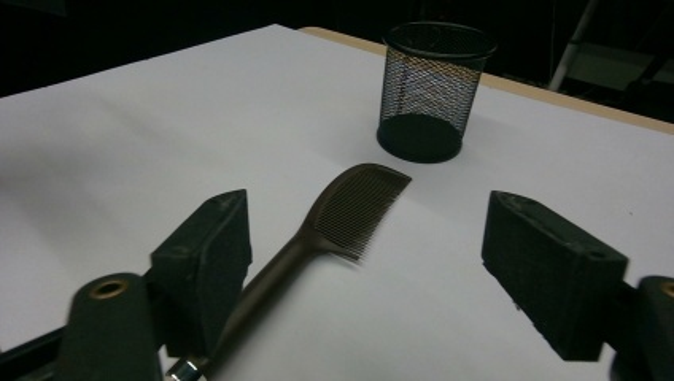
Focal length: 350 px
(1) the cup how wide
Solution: ~2.9 inches
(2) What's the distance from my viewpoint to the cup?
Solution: ~10.9 inches
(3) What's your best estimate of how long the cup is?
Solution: ~4.9 inches
